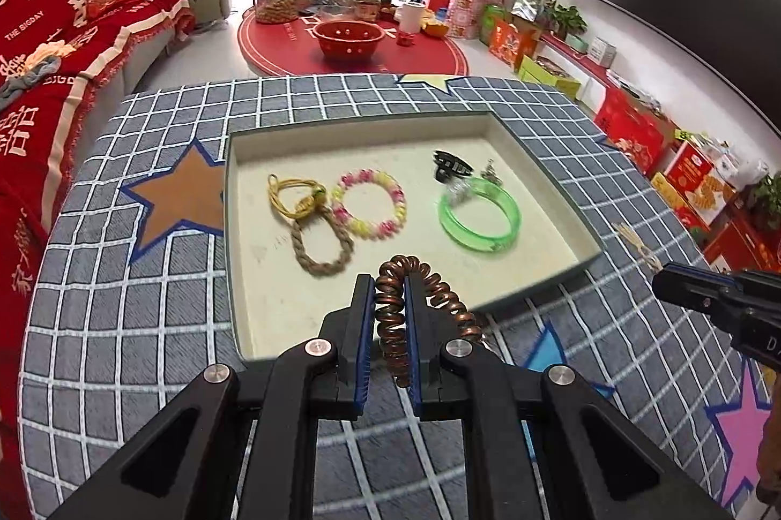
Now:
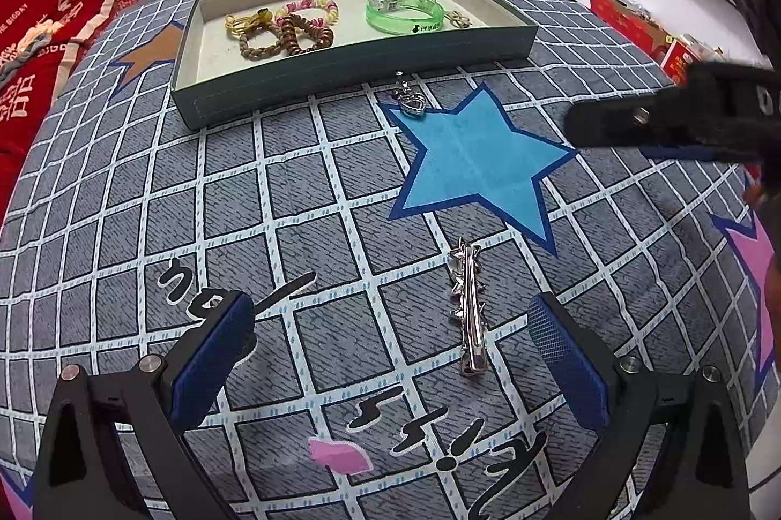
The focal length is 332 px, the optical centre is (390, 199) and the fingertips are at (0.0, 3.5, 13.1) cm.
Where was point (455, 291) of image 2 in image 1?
out of view
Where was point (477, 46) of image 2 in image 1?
[553, 278]
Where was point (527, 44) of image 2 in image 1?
[591, 263]
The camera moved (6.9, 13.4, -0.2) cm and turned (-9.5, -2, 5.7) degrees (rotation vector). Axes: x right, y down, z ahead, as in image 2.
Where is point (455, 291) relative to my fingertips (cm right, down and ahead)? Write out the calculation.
Same point in image 1: out of view, so can't triangulate
Depth ≈ 13.9 cm
Right of the camera ≈ 2.8 cm
Down from the camera ≈ 4.1 cm
Offset = (right, down, depth) - fingertips = (2.8, 4.1, 13.9) - (0.0, 3.5, 13.1) = (2.8, 0.6, 0.8) cm
Would the fingertips close on that exact spot? maybe
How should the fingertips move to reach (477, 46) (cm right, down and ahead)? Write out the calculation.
Same point in image 1: (553, 278)
Lens distortion: too large to triangulate
Depth ≈ 23.4 cm
Right of the camera ≈ 6.8 cm
Down from the camera ≈ -12.0 cm
Offset = (right, down, depth) - fingertips = (6.8, -12.0, 23.4) - (0.0, 3.5, 13.1) = (6.8, -15.5, 10.3) cm
Would the fingertips close on that exact spot? no
